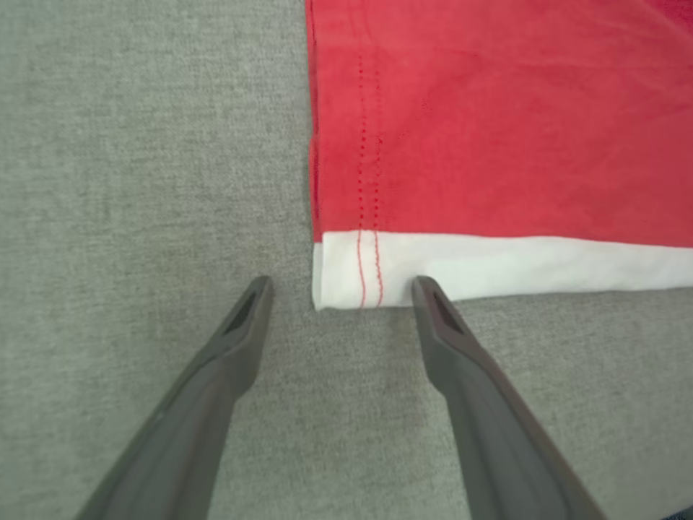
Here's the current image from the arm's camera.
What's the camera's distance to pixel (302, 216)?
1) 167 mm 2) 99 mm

2

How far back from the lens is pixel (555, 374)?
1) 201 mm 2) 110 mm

2

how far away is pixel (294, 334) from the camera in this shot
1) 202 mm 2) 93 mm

2

